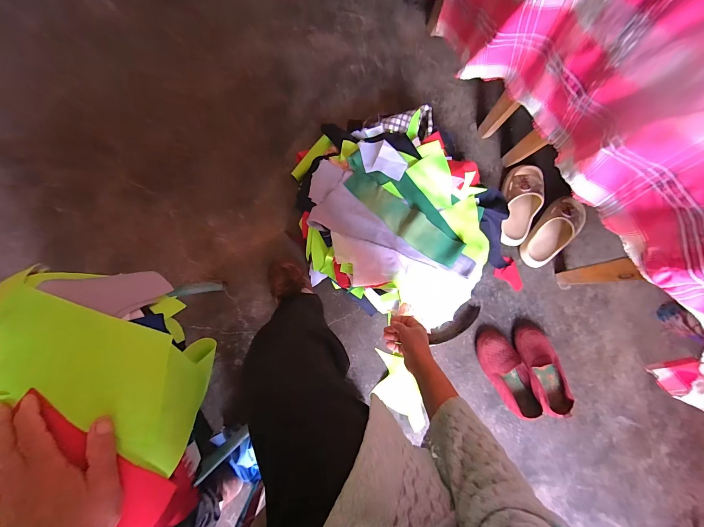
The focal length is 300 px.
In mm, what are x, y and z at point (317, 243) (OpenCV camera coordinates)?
(-83, -48, 728)

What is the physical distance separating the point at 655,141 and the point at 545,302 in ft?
1.649

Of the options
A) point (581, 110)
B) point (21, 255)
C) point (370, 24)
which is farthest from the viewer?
point (370, 24)

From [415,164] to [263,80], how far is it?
0.527 meters

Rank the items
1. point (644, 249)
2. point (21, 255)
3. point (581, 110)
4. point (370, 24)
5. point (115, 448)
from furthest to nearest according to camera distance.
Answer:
1. point (370, 24)
2. point (21, 255)
3. point (581, 110)
4. point (644, 249)
5. point (115, 448)

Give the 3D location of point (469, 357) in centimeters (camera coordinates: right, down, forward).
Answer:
(29.7, 23.9, 76.7)

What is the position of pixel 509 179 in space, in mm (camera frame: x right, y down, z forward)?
(423, -226, 812)

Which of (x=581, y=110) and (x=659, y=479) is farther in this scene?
(x=659, y=479)

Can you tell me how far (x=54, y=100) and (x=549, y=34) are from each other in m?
1.223

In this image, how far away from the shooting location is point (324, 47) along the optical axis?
0.862 meters

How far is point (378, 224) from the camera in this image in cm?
68.9

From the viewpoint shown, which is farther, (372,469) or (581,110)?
(581,110)

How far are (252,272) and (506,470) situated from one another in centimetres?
68.1

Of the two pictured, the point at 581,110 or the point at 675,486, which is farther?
the point at 675,486

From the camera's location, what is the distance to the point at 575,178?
1.566 feet

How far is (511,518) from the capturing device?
0.271 metres

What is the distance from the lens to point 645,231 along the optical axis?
1.393 feet

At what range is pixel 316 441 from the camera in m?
0.359

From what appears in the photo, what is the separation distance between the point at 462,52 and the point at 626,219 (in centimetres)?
55.4

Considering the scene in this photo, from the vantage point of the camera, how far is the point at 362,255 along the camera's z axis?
2.296 feet

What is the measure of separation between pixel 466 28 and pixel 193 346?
0.894 meters

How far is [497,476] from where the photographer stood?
33.7 centimetres

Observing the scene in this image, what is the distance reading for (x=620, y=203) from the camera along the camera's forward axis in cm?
45.2
